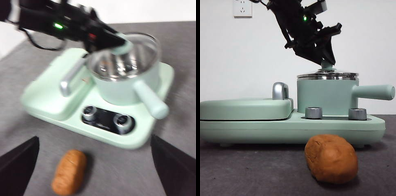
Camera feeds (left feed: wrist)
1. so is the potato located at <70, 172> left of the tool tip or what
yes
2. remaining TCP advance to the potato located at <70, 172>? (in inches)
7.2 inches
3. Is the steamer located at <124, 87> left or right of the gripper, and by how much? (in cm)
6.1 centimeters to the right
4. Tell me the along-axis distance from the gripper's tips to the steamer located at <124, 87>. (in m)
0.258 meters
